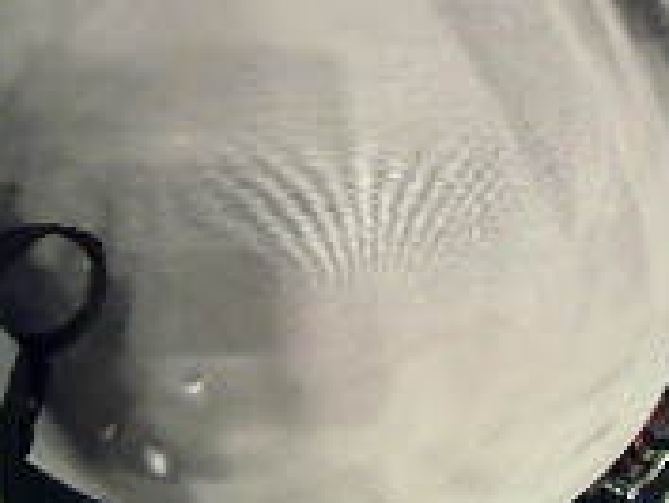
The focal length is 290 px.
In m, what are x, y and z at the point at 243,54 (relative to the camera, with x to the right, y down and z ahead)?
(-0.032, -0.066, 0.082)

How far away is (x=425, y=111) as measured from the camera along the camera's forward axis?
4.35 inches

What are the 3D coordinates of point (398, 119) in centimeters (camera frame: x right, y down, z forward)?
(2.6, -5.2, 10.7)

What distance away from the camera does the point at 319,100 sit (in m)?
0.095

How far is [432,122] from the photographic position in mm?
112

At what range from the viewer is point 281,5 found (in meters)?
0.083

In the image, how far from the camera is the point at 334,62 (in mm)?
94

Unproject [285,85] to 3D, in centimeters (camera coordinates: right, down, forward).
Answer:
(-1.7, -5.7, 9.0)

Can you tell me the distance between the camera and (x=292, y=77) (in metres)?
0.090

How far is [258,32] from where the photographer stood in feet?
0.270

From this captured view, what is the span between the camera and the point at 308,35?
0.291ft

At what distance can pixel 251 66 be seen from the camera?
8.4 centimetres
